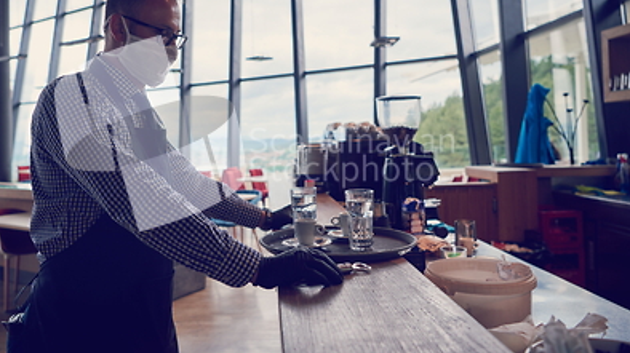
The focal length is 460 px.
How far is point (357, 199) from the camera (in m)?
1.291
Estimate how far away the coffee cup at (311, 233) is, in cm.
131.8
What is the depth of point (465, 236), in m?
1.705
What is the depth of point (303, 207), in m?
1.441
